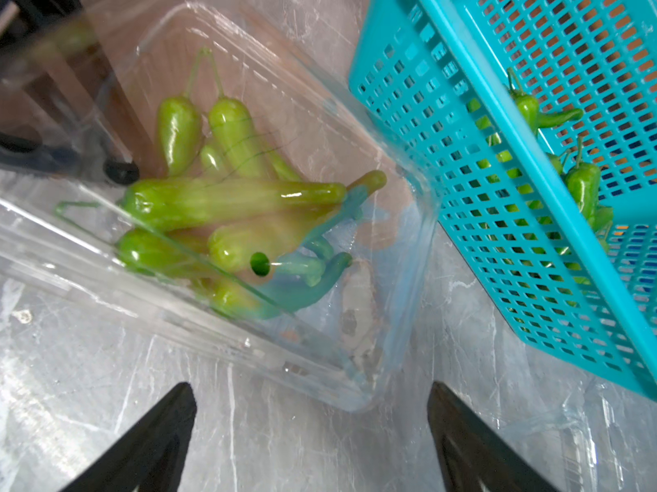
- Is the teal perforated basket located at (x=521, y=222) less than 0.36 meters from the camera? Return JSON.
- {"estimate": true}
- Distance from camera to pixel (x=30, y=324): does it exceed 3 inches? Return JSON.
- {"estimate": true}
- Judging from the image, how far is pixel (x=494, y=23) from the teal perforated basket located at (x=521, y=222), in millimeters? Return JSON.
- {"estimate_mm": 238}
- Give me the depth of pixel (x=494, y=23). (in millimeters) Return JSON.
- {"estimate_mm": 301}
